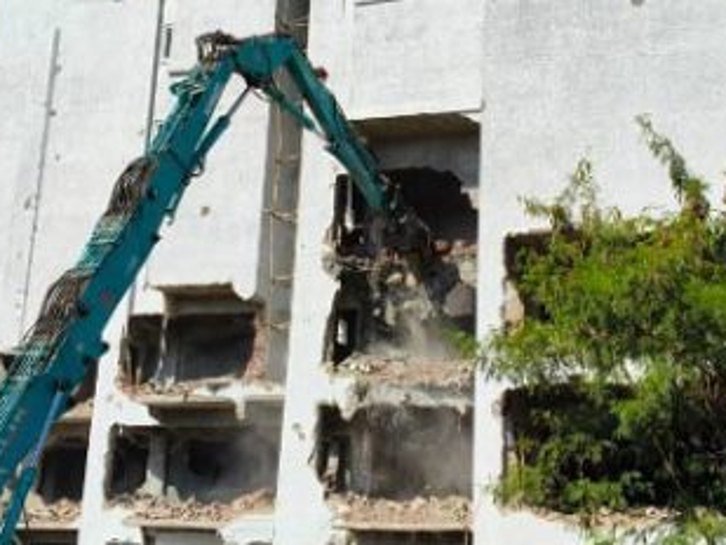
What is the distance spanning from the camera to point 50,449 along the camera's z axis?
34.5 metres

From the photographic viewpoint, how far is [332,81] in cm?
2932

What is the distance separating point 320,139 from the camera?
90.2ft

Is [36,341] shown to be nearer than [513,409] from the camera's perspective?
Yes

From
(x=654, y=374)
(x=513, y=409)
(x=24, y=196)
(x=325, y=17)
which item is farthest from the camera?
(x=24, y=196)

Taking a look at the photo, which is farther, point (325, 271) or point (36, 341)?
point (325, 271)

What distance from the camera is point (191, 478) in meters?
32.3

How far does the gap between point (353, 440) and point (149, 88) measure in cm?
1204

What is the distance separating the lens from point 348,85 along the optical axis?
28693mm

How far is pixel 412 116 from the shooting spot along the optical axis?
27783mm

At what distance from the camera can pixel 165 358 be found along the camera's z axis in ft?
105

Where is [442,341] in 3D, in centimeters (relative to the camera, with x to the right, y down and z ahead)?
(184, 158, 2829)

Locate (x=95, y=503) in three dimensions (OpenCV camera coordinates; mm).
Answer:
(-6529, 5633, 30661)

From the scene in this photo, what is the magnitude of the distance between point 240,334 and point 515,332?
15136mm

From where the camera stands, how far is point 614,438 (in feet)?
59.7

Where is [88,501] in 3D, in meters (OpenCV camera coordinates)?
(-6.73, 5.60, 30.78)

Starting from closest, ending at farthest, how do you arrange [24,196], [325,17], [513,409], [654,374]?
1. [654,374]
2. [513,409]
3. [325,17]
4. [24,196]

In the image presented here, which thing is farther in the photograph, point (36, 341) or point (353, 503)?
point (353, 503)

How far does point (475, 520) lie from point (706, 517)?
8.48 m

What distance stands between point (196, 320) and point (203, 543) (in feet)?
19.9

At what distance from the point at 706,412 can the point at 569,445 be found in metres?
2.52

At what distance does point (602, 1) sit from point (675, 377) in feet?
42.4

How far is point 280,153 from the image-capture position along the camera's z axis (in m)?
31.6
